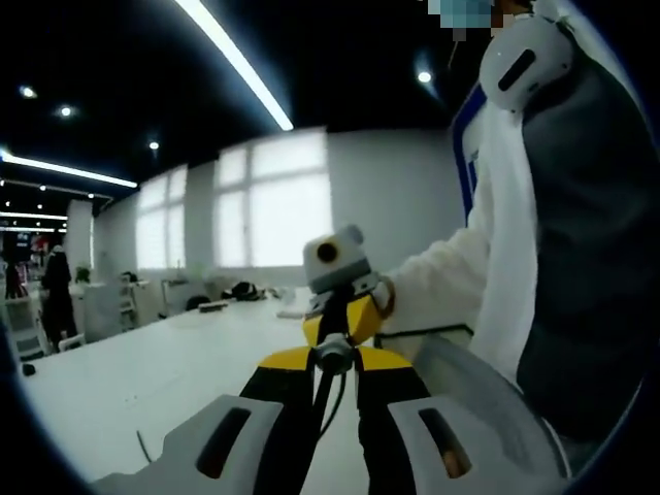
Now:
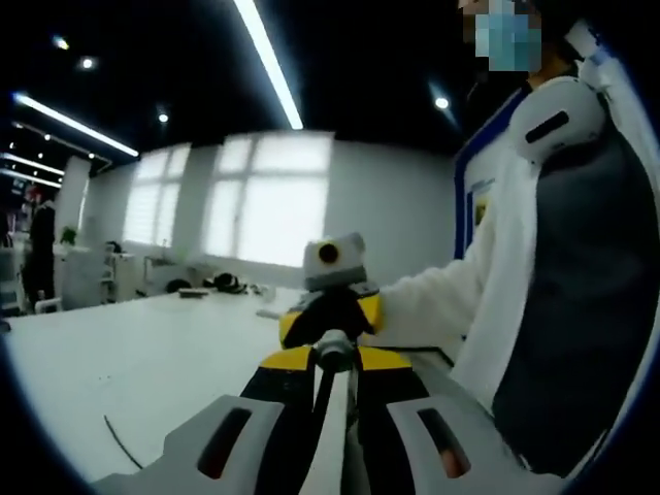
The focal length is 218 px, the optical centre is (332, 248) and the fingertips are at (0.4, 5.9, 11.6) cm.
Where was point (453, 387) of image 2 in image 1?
[471, 360]
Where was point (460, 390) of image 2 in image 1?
[479, 362]
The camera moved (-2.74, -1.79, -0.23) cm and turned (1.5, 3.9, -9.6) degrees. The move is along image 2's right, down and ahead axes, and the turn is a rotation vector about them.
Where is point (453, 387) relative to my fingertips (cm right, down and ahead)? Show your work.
In image 1: (471, 360)
Lens distortion: too large to triangulate
Estimated depth ≈ 21.9 cm
Right of the camera ≈ 16.4 cm
Down from the camera ≈ 18.9 cm
Offset = (right, down, depth) - fingertips = (16.4, 18.9, 21.9) - (0.4, 5.9, 11.6) = (16.0, 13.0, 10.3) cm
If I closed now, would that point be between the fingertips? no
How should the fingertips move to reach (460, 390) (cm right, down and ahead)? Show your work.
In image 1: (479, 362)
Lens distortion: too large to triangulate
Estimated depth ≈ 20.7 cm
Right of the camera ≈ 17.0 cm
Down from the camera ≈ 18.9 cm
Offset = (right, down, depth) - fingertips = (17.0, 18.9, 20.7) - (0.4, 5.9, 11.6) = (16.6, 13.0, 9.1) cm
If I closed now, would that point be between the fingertips? no
